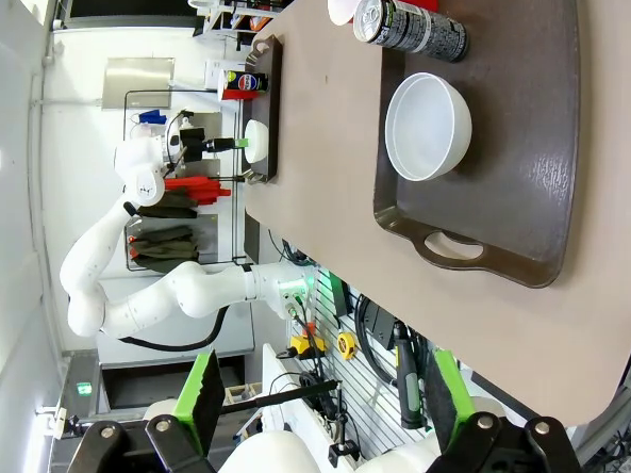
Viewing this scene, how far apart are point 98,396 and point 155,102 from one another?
3454mm

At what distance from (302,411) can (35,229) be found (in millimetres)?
3757

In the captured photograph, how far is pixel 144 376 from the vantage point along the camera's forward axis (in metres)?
4.74

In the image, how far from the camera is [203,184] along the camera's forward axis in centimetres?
401.5

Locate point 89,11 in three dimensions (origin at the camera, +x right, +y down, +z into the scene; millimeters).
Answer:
(-2376, -2413, 3093)

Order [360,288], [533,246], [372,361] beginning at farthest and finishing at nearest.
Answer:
[372,361] → [360,288] → [533,246]

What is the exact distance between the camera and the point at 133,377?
467.1cm

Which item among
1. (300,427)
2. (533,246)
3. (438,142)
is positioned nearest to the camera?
(533,246)

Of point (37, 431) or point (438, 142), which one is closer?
point (438, 142)

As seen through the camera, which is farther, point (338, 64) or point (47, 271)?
point (47, 271)

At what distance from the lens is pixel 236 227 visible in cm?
450.6

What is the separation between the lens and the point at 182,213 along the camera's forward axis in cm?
404.3

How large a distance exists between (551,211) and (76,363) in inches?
206.11

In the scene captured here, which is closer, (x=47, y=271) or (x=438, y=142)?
(x=438, y=142)

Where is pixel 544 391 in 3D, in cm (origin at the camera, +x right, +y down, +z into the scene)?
(21.7, 14.4, 29.9)

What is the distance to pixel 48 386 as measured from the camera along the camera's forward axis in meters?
3.41

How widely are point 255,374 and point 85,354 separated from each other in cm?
237.0

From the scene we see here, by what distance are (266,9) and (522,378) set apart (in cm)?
306.1

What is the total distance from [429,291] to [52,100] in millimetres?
4305

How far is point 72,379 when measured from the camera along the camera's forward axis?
3844 millimetres

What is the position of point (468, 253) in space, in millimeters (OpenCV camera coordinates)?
(161, 16, 383)

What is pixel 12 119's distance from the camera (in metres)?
2.63

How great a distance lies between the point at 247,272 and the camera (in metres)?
1.10
